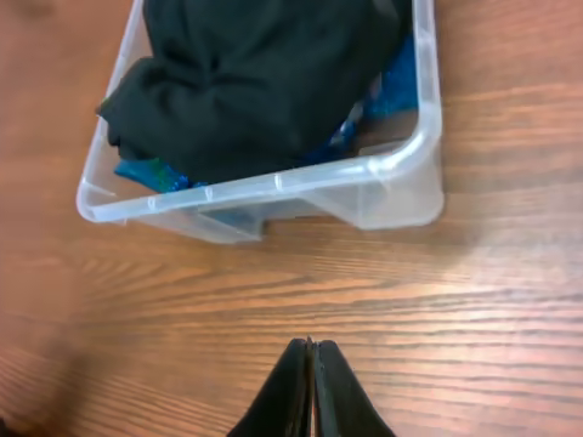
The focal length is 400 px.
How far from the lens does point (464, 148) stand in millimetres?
313

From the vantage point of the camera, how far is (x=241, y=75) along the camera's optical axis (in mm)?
243

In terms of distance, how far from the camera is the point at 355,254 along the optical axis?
1.083ft

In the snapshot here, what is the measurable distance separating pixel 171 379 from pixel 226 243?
0.457 feet

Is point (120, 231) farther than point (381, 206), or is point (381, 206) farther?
point (120, 231)

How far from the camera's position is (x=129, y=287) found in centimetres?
45.4

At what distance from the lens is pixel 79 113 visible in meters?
0.651

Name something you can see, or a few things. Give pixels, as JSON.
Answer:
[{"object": "container", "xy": [394, 194]}]

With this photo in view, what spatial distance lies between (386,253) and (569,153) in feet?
0.495

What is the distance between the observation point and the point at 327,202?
259 millimetres

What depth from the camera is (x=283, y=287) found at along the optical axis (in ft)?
1.162

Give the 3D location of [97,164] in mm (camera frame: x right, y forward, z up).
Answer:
(-157, 327, 44)

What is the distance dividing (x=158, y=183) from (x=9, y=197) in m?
0.504

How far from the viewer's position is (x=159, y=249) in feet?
1.476

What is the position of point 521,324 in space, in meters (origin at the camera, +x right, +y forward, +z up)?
(0.153, 0.253, -0.071)

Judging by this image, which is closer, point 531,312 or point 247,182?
point 247,182

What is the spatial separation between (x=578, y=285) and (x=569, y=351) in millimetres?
42

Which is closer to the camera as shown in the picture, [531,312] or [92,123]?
[531,312]
